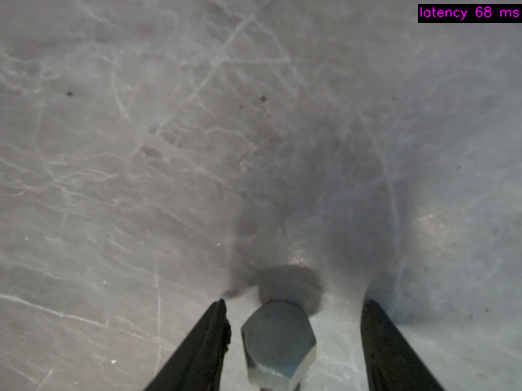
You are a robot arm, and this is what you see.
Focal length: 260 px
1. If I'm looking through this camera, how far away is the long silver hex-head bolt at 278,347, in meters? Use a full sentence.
In this image, the depth of the long silver hex-head bolt at 278,347 is roughly 0.085 meters.
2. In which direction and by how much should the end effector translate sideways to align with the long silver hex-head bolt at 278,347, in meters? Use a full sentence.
The left/right displacement of the long silver hex-head bolt at 278,347 relative to the tool tip is 0.004 meters left.
